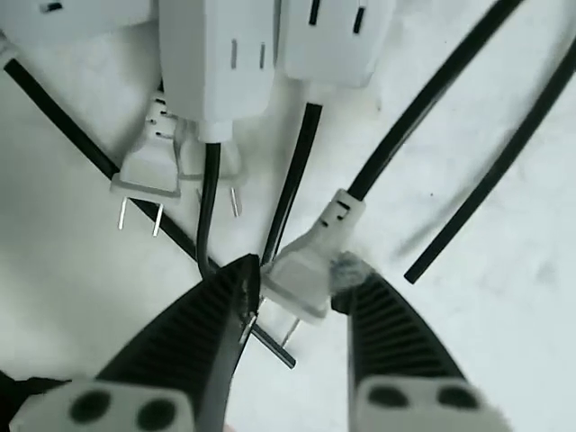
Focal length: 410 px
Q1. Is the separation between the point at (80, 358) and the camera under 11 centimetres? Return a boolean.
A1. false

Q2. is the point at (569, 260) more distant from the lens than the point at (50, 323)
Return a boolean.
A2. false

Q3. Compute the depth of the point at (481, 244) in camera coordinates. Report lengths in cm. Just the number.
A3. 16.3

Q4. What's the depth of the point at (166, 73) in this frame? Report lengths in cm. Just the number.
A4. 11.0

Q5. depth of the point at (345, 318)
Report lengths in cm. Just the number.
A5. 18.5

